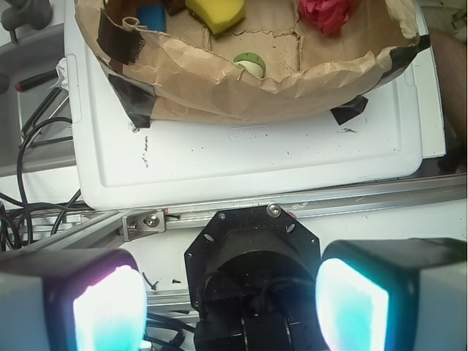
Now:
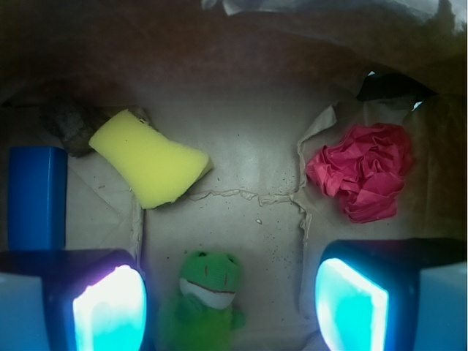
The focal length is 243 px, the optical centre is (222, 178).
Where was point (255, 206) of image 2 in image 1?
[271, 37]
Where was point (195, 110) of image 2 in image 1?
out of view
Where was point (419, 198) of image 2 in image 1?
[364, 22]
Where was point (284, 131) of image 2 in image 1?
out of view
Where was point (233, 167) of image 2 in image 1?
[258, 17]
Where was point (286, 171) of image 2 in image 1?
[288, 17]
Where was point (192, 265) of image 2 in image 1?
[238, 55]
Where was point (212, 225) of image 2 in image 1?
[247, 49]
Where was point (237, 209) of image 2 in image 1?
[261, 40]
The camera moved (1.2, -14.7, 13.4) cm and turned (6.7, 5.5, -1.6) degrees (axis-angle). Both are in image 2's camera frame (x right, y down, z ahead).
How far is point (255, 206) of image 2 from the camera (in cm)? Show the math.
Match in image 1: (271, 37)
Lens distortion: too large to triangulate
Depth by eye ≈ 16.1 cm
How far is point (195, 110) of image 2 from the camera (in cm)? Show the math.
Match in image 1: out of view, so can't triangulate
Depth by eye ≈ 16.2 cm
